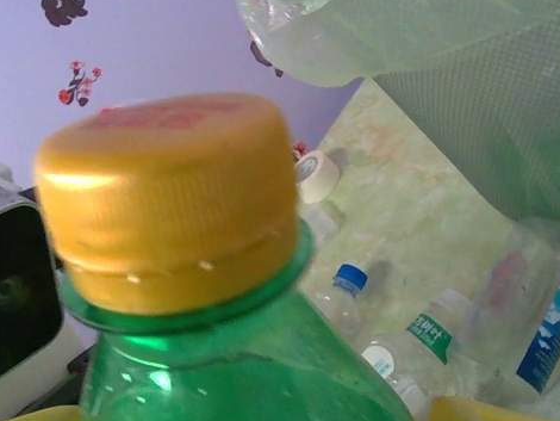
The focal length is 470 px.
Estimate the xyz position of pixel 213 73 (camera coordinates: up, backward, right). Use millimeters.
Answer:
(209, -721, -102)

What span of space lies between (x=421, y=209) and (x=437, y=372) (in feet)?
0.651

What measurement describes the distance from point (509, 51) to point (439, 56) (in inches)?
1.23

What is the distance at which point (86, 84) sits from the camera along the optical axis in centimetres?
64.2

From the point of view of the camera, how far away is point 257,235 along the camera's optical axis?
0.062m

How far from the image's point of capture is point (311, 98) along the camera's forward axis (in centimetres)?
80.4

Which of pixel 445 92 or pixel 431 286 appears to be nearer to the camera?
pixel 445 92

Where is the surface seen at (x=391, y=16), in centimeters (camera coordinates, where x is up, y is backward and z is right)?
(9.0, -22.4, 5.1)

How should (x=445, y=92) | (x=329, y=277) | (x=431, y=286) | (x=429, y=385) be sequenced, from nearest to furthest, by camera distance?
(x=445, y=92) → (x=429, y=385) → (x=431, y=286) → (x=329, y=277)

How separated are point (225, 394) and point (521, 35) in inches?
8.80

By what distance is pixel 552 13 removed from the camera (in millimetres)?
211

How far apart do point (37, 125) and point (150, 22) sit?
0.217m

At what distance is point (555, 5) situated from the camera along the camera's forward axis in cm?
20.6

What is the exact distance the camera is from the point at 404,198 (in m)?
0.530

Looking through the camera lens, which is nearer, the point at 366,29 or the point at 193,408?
the point at 193,408

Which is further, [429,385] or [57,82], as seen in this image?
[57,82]

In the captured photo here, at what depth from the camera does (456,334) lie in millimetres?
330

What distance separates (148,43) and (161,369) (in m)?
0.684

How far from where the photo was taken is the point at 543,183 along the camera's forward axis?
0.316 metres

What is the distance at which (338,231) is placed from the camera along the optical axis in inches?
22.78

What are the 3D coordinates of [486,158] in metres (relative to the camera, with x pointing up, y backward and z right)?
(0.034, -0.320, 0.137)

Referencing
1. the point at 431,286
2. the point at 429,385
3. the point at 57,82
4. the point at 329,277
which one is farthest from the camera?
the point at 57,82
